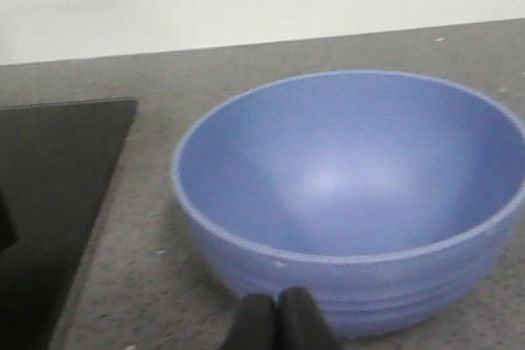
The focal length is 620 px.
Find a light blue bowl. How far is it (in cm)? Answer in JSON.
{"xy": [373, 190], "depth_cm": 33.2}
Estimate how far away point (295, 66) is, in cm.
51.6
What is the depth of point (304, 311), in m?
0.10
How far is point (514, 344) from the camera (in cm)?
25.9
